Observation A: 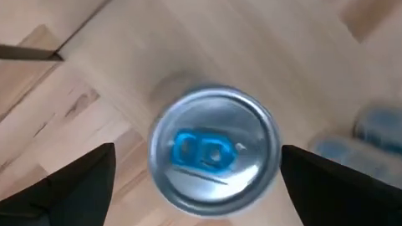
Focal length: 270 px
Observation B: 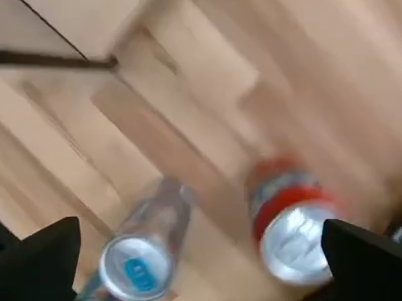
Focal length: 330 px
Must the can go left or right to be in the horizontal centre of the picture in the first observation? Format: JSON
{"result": "left"}
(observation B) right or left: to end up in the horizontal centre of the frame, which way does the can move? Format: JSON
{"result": "right"}
